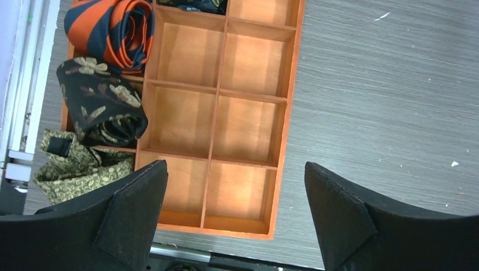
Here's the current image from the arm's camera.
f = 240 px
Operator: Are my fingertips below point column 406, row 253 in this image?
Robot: No.
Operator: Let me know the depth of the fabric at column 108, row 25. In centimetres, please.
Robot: ~23.1 cm.
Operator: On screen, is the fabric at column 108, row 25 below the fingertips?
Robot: No.
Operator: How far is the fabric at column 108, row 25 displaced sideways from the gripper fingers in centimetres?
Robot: Left 12.2 cm.
